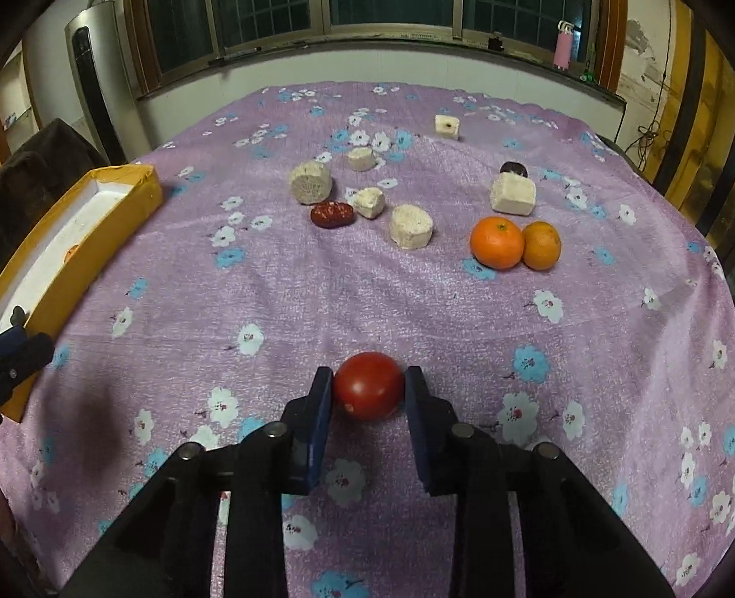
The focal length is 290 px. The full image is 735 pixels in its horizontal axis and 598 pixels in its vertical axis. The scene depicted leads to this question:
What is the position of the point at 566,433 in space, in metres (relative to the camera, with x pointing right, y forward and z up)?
(0.100, 0.108, -0.067)

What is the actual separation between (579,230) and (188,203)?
376mm

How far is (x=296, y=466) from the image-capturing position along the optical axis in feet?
0.224

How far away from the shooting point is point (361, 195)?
0.651ft

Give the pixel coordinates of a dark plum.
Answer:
(514, 169)

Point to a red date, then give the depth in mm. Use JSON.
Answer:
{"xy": [331, 214], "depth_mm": 194}

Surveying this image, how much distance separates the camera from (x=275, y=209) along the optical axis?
0.221 metres

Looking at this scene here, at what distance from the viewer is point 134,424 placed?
0.115 metres

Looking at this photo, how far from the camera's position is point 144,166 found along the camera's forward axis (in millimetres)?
238

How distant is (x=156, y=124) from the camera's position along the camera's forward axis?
4.322 ft

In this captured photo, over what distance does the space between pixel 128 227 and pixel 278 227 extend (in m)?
0.179

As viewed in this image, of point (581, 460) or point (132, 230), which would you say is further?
point (132, 230)

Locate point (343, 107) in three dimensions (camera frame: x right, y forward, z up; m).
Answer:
(-0.039, 0.404, 0.316)

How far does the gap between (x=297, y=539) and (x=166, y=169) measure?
441 millimetres

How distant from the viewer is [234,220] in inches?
8.54

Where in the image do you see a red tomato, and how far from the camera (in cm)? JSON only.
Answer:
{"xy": [368, 386], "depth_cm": 10.8}

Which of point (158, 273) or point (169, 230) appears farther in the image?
point (169, 230)

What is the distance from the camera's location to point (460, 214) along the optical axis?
21.0 centimetres

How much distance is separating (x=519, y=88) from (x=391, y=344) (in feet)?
4.222

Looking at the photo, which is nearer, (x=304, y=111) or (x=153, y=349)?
(x=153, y=349)
